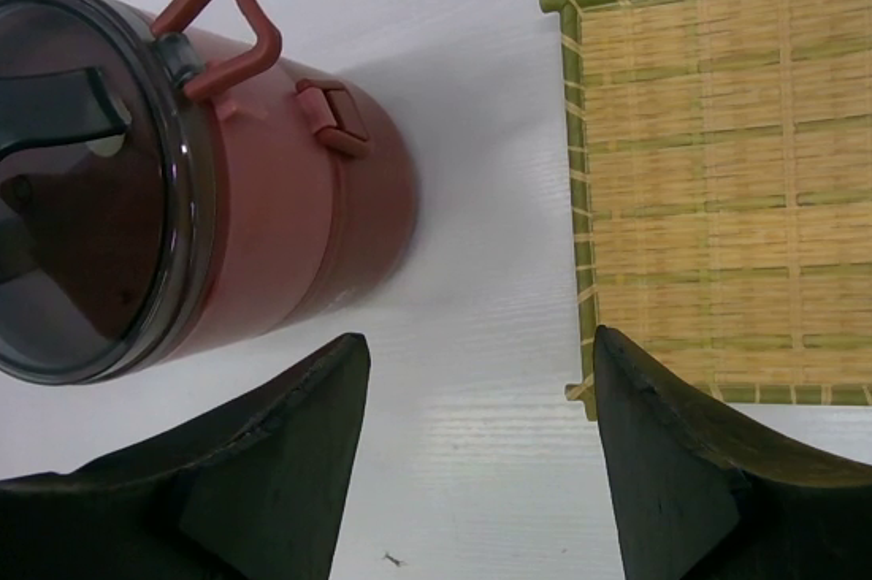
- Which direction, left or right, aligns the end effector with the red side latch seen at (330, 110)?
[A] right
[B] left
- B
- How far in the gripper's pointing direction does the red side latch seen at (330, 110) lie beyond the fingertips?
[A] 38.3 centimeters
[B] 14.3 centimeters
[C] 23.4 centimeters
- B
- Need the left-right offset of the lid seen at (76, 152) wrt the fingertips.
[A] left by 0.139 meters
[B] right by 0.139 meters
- A
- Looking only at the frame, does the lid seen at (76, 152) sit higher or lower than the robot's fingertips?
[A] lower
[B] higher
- B
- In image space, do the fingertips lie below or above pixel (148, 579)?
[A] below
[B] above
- B
